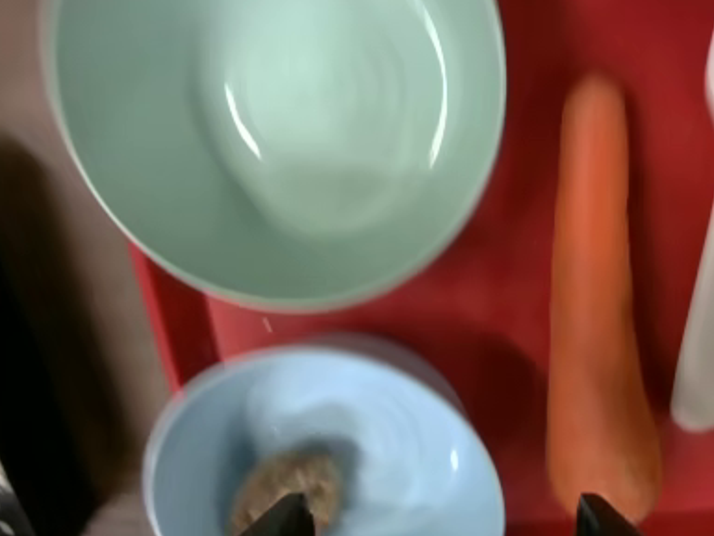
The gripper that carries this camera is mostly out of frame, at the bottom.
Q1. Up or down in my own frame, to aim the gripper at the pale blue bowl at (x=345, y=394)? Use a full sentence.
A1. In the tool frame, the vertical direction toward the pale blue bowl at (x=345, y=394) is down.

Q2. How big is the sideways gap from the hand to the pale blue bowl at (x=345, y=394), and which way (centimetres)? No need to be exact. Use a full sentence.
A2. The off-center distance of the pale blue bowl at (x=345, y=394) from the gripper centerline is 4 cm left.

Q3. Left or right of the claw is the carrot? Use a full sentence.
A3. The carrot lies to the gripper's right.

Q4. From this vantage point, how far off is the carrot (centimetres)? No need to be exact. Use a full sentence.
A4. The depth of the carrot is 20 cm.

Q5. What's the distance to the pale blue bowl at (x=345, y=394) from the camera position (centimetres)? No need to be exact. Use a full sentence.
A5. The z-distance from the camera to the pale blue bowl at (x=345, y=394) is 23 cm.

